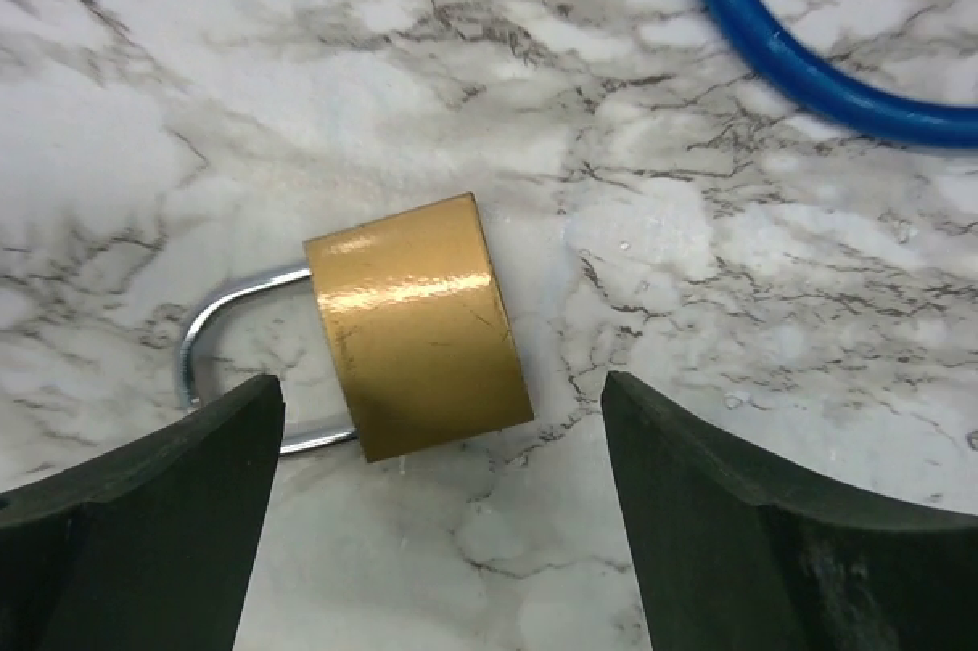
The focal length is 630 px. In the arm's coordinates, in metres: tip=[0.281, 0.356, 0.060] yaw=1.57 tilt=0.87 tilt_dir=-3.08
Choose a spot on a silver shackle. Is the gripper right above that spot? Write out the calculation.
Silver shackle: pixel (214, 339)
Spot straight below the gripper: (452, 378)
Offset right in the image ≈ -0.075 m
Offset up in the image ≈ 0.011 m
Image right, in the arm's axes = (cos(yaw), sin(yaw)) = (cos(1.57), sin(1.57)) = (0.001, 1.000)
Image up, in the arm's axes = (-sin(yaw), cos(yaw)) = (-1.000, 0.001)
Move = offset right × image right + offset up × image up = -0.075 × (0.001, 1.000) + 0.011 × (-1.000, 0.001) = (-0.011, -0.075) m
Target = tip + move = (0.281, 0.356) + (-0.011, -0.075) = (0.270, 0.281) m
Distance to move = √((-0.011)² + (-0.075)²) = 0.076 m
Lined up (within 0.02 m)? 0.076 ≥ 0.02, so no
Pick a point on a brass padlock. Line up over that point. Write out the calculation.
Brass padlock: pixel (415, 328)
Spot straight below the gripper: (452, 378)
Offset right in the image ≈ -0.010 m
Offset up in the image ≈ 0.014 m
Image right, in the arm's axes = (cos(yaw), sin(yaw)) = (cos(1.57), sin(1.57)) = (0.001, 1.000)
Image up, in the arm's axes = (-sin(yaw), cos(yaw)) = (-1.000, 0.001)
Move = offset right × image right + offset up × image up = -0.010 × (0.001, 1.000) + 0.014 × (-1.000, 0.001) = (-0.014, -0.010) m
Target = tip + move = (0.281, 0.356) + (-0.014, -0.010) = (0.267, 0.346) m
Distance to move = √((-0.014)² + (-0.010)²) = 0.017 m
Lined up before moving (within 0.02 m)? 0.017 < 0.02, so yes
